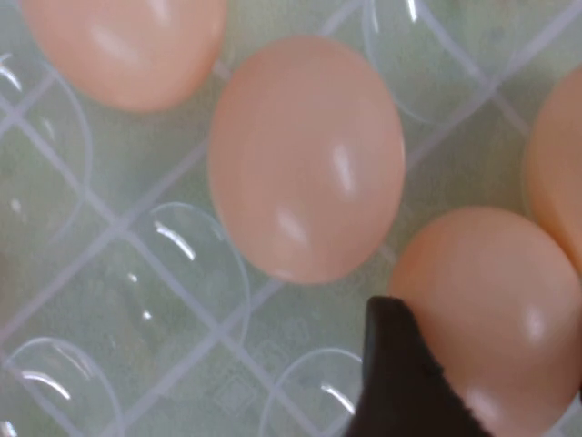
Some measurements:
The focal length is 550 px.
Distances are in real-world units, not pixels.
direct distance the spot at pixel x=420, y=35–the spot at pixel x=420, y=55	6 mm
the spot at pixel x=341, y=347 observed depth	159 mm
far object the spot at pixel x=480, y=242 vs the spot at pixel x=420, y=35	The spot at pixel x=420, y=35
